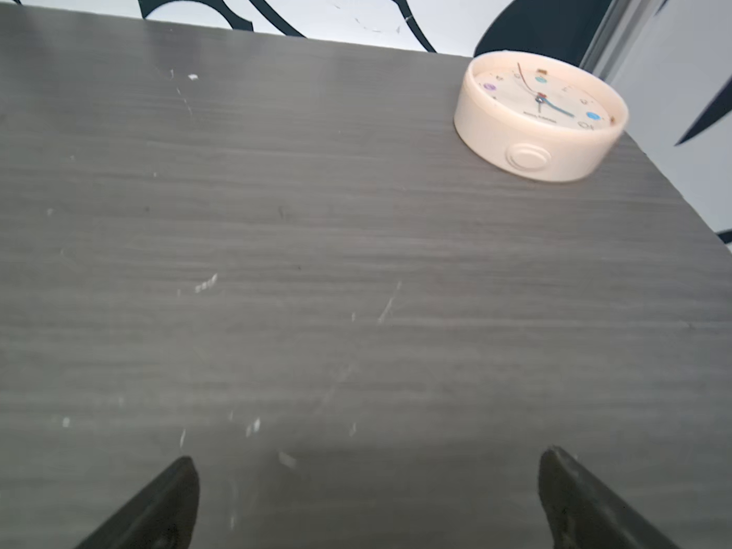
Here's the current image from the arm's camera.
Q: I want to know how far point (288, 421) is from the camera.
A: 0.143 m.
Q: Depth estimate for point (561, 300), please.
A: 0.193 m.
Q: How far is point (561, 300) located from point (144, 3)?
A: 0.502 m.
